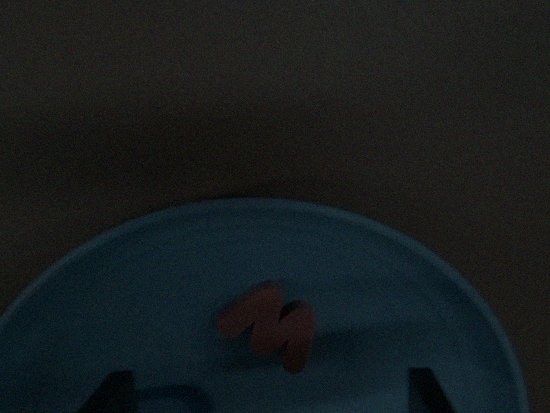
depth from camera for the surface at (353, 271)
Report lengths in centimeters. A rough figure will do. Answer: 17 centimeters.
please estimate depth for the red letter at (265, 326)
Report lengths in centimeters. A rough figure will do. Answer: 17 centimeters.
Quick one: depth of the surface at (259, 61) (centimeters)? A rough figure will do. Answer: 16 centimeters.
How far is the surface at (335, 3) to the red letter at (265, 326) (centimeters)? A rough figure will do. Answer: 11 centimeters.
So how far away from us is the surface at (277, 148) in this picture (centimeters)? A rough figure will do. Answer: 16 centimeters.
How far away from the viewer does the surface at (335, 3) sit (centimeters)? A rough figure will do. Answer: 15 centimeters.
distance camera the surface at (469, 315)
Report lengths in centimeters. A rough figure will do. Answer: 16 centimeters.
